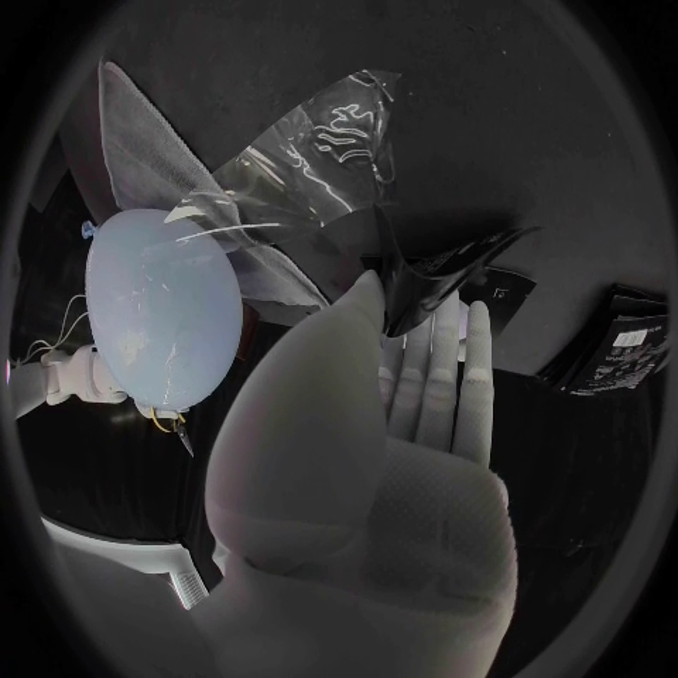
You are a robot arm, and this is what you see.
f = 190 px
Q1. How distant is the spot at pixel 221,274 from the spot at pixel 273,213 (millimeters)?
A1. 75mm

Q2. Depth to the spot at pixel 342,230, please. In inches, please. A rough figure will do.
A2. 5in

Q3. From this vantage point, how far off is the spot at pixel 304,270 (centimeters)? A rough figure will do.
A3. 20cm

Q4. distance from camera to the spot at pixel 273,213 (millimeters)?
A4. 131mm

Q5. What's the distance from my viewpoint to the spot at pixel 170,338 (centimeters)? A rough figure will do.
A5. 12cm

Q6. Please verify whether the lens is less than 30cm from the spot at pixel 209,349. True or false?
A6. true

